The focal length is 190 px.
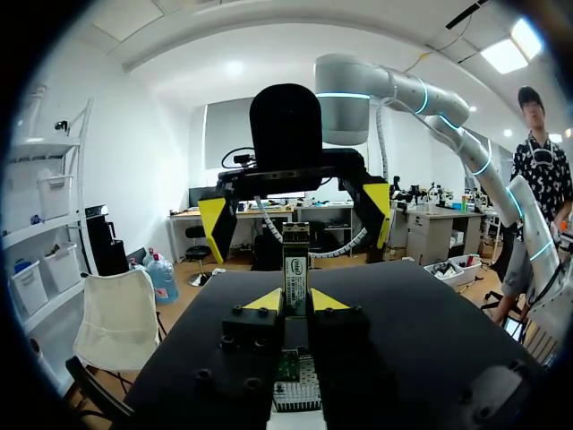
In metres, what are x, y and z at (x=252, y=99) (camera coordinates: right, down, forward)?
(-0.717, -1.978, 2.616)

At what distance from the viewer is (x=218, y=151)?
2.772 m

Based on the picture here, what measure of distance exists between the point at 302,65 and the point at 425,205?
7.560ft

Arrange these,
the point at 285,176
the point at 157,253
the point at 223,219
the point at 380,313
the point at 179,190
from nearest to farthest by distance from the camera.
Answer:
1. the point at 223,219
2. the point at 285,176
3. the point at 380,313
4. the point at 157,253
5. the point at 179,190

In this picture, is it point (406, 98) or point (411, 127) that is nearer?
point (406, 98)

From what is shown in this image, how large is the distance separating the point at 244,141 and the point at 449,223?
9.897ft

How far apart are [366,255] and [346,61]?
100.61 inches

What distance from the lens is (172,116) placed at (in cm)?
211.6

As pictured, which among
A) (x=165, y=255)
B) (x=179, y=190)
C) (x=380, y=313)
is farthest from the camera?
(x=179, y=190)

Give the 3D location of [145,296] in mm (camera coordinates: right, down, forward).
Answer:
(-781, 405, 687)

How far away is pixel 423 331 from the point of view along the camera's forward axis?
0.823ft

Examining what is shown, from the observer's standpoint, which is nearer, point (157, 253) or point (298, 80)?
point (157, 253)

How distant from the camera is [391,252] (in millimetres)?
2385

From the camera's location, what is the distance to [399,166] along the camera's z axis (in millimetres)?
2741

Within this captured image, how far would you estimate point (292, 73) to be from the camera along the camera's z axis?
2.036 m

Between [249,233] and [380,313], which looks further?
[249,233]

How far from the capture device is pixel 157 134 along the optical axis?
6.136 feet

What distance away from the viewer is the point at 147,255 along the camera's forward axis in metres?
1.516

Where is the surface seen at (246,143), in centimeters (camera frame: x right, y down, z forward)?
(-77.1, -119.6, 275.5)

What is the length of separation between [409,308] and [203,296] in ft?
1.658

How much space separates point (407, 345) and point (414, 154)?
339.8 centimetres

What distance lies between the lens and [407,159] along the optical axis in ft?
8.902

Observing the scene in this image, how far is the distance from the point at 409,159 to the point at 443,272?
2.116 meters
